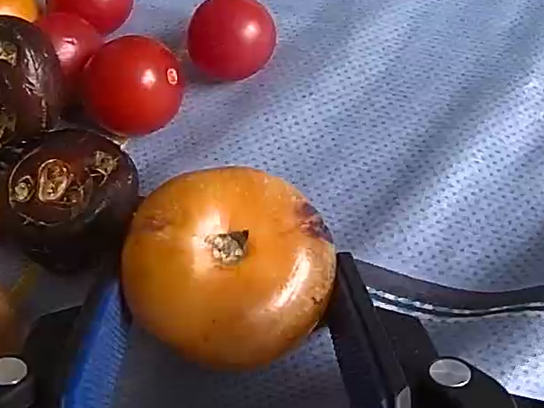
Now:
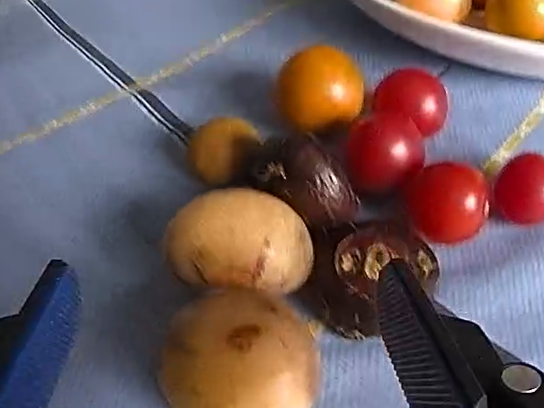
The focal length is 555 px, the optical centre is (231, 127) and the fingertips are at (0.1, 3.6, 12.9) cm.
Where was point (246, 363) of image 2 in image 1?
out of view
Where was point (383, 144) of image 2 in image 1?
[53, 50]
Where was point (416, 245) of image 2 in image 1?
[95, 147]
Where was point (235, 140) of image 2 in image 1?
out of view
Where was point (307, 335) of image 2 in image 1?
out of view
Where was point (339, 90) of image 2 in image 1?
out of view
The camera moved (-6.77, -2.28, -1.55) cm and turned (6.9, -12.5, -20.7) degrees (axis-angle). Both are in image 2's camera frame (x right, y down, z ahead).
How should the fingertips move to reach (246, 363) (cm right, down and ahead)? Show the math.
Match in image 1: out of view, so can't triangulate
Estimated depth ≈ 12.9 cm
Right of the camera ≈ 0.4 cm
Down from the camera ≈ 5.9 cm
From the fingertips = (right, down, depth) - fingertips = (0.4, 5.9, 12.9) - (0.1, 3.6, 12.9) = (0.3, 2.3, 0.0) cm
Would the fingertips close on that exact spot? no
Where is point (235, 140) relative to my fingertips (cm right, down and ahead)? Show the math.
Match in image 1: out of view, so can't triangulate
Estimated depth ≈ 21.1 cm
Right of the camera = (x - centre x) * depth / focal length = (235 - 231) * 21.1 / 555 = 0.2 cm
Down from the camera = (y - centre y) * depth / focal length = (140 - 127) * 21.1 / 555 = 0.5 cm
From the fingertips = (right, down, depth) - fingertips = (0.2, 0.5, 21.1) - (0.1, 3.6, 12.9) = (0.1, -3.1, 8.2) cm
Would the fingertips close on that exact spot? no
